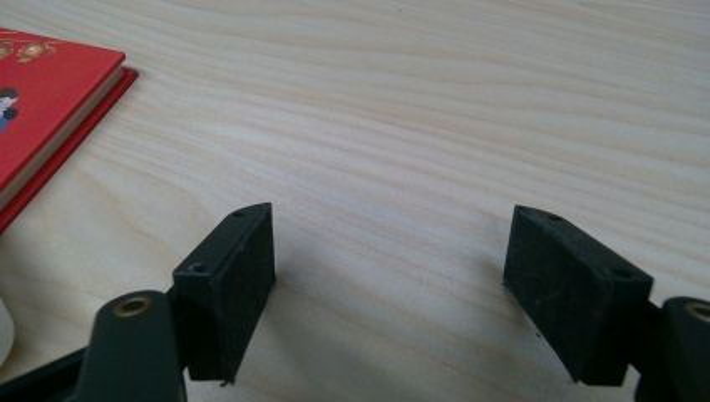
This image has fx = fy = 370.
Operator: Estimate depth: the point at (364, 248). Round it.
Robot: It's 0.11 m away.
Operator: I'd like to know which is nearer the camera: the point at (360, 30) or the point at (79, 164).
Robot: The closer one is the point at (79, 164).
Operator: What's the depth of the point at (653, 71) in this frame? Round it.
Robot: Approximately 0.15 m.
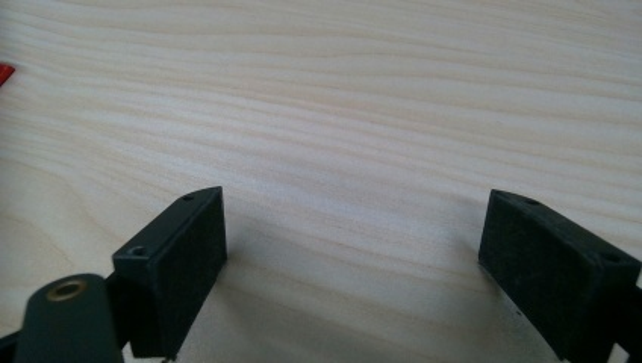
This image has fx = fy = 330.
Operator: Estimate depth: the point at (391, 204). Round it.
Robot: It's 0.11 m away.
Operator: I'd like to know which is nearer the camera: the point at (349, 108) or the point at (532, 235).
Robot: The closer one is the point at (532, 235).
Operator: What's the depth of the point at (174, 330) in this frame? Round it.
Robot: Approximately 0.06 m.
